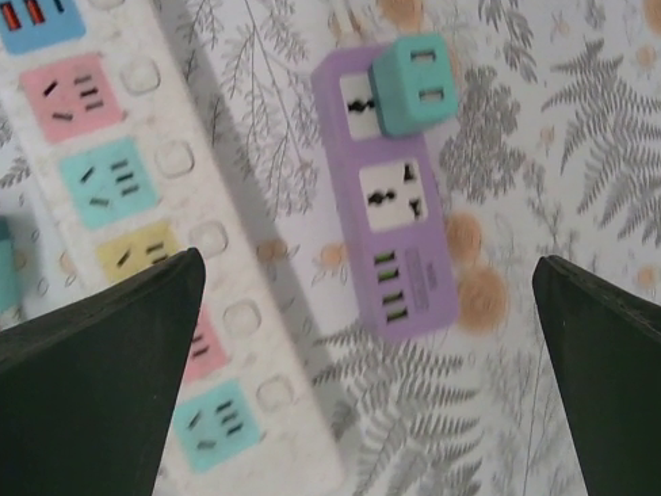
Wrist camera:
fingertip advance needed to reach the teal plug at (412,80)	113 mm
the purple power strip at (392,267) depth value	285 mm
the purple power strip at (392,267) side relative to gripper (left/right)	right
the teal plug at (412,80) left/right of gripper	right
